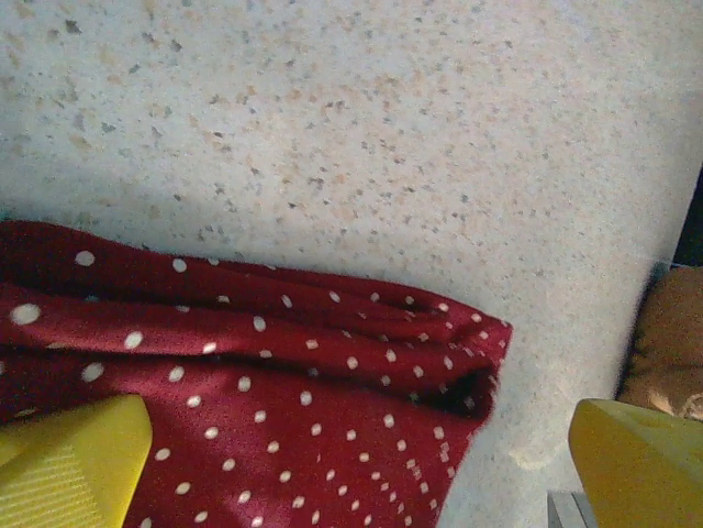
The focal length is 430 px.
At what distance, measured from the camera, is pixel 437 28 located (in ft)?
0.50

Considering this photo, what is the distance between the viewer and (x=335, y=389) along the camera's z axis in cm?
12.7

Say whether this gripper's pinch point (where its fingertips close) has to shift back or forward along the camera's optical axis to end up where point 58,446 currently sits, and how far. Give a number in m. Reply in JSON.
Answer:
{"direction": "back", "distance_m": 0.025}

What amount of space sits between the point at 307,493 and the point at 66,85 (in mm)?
126

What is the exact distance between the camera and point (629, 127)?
316 mm

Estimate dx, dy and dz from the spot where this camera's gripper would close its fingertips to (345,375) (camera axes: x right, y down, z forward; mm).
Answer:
(-3, 0, 39)

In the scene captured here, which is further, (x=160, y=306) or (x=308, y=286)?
(x=308, y=286)

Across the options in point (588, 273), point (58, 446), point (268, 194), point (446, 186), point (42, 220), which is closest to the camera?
point (58, 446)

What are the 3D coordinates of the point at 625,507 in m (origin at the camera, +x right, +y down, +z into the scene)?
(0.049, 0.043, 0.075)

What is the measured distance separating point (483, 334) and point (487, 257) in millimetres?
54

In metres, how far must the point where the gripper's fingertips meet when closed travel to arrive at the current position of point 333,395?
0.04

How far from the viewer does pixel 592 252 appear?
32.5cm

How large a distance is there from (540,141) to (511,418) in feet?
0.60

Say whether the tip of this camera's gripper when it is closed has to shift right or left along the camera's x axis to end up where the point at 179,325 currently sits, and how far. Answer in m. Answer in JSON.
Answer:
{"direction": "left", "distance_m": 0.039}

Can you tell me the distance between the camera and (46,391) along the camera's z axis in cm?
8.2

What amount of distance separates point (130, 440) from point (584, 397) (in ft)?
1.41

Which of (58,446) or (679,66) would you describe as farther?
(679,66)

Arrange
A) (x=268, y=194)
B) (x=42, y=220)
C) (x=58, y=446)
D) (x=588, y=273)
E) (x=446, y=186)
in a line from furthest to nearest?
(x=588, y=273) → (x=446, y=186) → (x=268, y=194) → (x=42, y=220) → (x=58, y=446)

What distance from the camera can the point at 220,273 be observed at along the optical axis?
10.5cm

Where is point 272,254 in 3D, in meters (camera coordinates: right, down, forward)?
(-0.024, -0.003, 0.129)

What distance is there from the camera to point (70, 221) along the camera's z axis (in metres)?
0.09

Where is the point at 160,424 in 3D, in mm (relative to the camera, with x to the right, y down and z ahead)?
(-44, 37, 97)

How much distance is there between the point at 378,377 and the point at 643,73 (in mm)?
315

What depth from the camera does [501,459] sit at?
30.0cm

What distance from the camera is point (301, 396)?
0.12 metres

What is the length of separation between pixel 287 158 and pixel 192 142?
28mm
